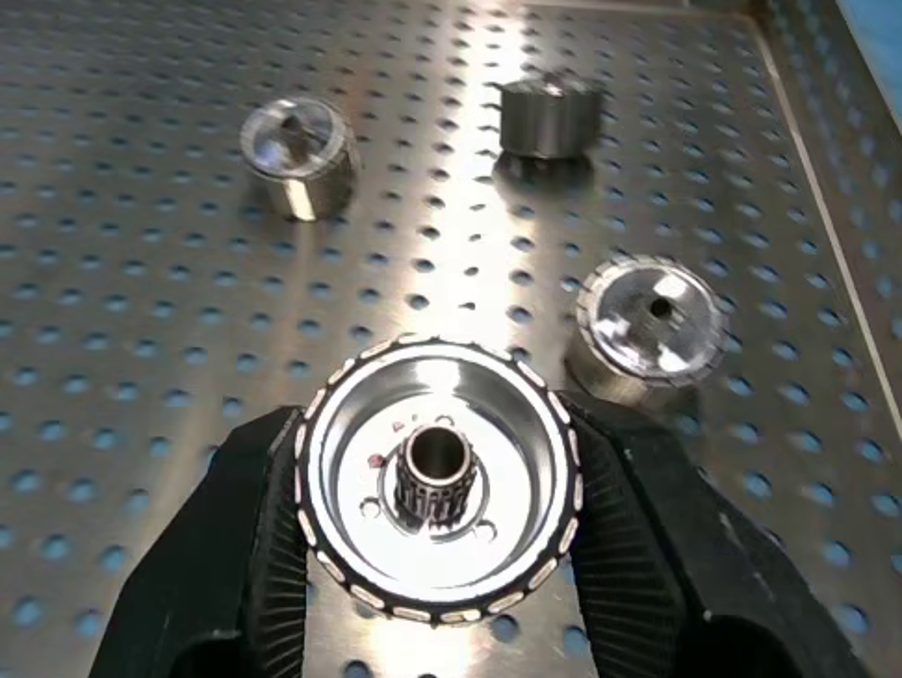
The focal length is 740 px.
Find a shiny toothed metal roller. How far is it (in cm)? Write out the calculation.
Pixel: (552, 112)
Endpoints: (502, 115), (600, 115)
Span in pixels = 600 - 502 = 98 px
Physical span ≈ 3.3 cm
Distance = focal length · physical span / span in pixels = 740 · 3.3 / 98 = 24.9 cm
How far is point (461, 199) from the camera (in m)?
0.254
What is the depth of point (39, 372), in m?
0.213
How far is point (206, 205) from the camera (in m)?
0.253
